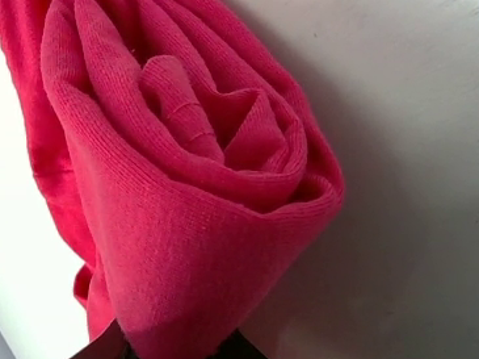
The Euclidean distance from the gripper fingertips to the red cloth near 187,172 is 6.9 centimeters.
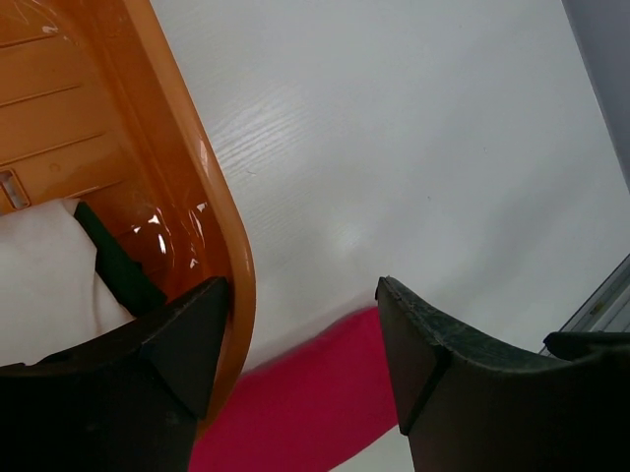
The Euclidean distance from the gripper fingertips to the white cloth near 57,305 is 14.1 centimeters.
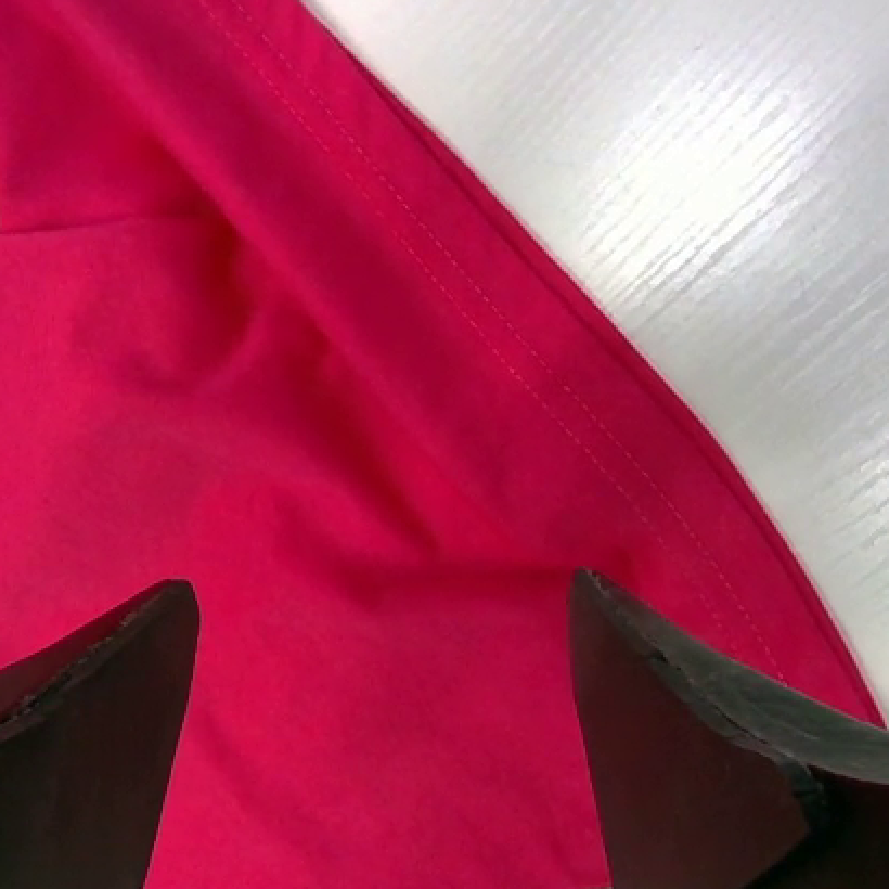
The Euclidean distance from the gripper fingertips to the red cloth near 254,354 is 10.5 centimeters.
